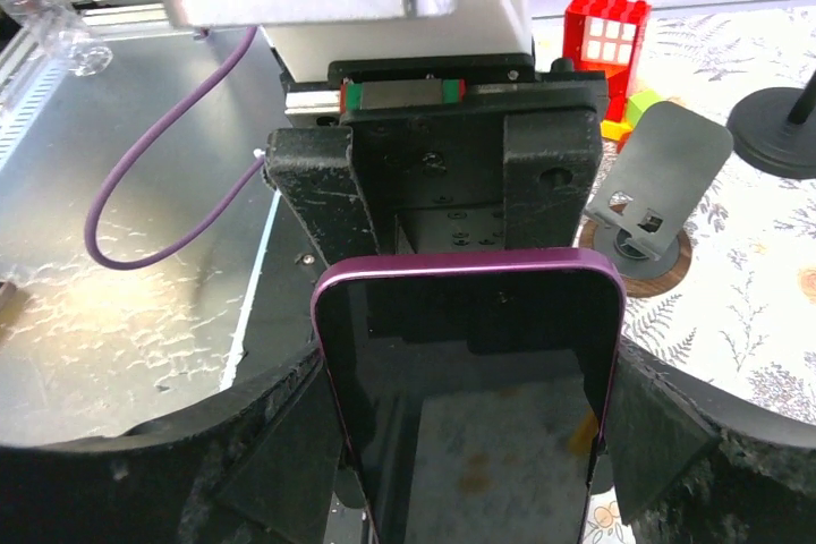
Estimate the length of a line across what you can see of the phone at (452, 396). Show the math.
Actual size ≈ 6.8 cm
Opposite edges: (334, 396), (608, 396)
Apparent size = 608 − 334 = 274 px
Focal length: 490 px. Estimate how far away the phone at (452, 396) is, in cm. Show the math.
Distance from the camera = focal length × actual size ÷ apparent size = 490 × 6.8 ÷ 274 = 12.2 cm
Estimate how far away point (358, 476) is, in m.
0.133
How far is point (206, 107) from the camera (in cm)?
57.3
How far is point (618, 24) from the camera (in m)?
0.414
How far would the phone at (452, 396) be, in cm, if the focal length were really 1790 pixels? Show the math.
Distance from the camera = focal length × actual size ÷ apparent size = 1790 × 6.8 ÷ 274 = 44.4 cm
